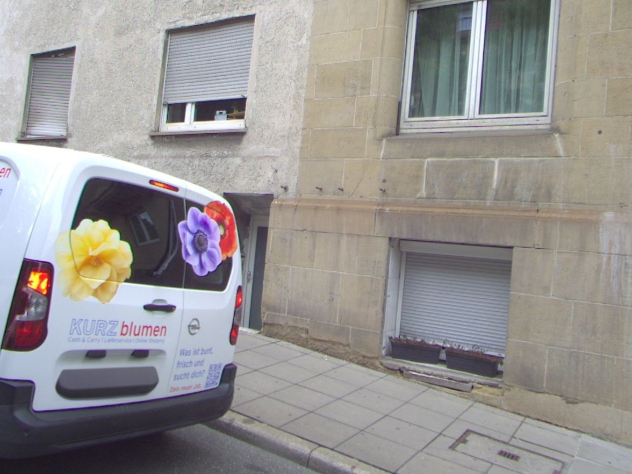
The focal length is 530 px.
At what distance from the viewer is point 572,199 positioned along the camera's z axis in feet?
17.6

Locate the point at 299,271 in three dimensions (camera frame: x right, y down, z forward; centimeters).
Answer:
(-22, 42, 690)

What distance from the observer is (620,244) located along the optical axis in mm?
5050

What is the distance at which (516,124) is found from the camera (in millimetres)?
5957

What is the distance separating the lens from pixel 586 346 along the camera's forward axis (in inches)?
203

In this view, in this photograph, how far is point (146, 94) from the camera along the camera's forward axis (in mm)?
8775

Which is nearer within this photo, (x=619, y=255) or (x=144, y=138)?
(x=619, y=255)

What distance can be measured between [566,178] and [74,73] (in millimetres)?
8651

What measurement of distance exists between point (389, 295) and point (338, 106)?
7.94 feet

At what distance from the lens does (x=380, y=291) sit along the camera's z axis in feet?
20.7

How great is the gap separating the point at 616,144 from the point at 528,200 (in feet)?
3.17

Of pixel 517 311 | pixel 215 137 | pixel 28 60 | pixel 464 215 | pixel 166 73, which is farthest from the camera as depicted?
pixel 28 60

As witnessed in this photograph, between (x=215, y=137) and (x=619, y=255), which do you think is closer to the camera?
(x=619, y=255)

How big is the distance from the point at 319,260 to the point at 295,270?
38 centimetres

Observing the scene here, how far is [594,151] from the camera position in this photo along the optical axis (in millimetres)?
5296

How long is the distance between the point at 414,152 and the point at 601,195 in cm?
204

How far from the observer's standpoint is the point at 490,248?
5.99 m

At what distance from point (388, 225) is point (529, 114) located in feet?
6.48

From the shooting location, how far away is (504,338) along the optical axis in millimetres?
5928

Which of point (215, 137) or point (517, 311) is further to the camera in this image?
point (215, 137)

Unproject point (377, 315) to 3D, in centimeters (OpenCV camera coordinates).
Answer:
(73, 89, 629)

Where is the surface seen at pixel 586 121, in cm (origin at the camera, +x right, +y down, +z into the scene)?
(275, -114, 536)

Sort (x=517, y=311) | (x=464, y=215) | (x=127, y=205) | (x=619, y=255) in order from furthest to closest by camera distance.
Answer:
(x=464, y=215), (x=517, y=311), (x=619, y=255), (x=127, y=205)
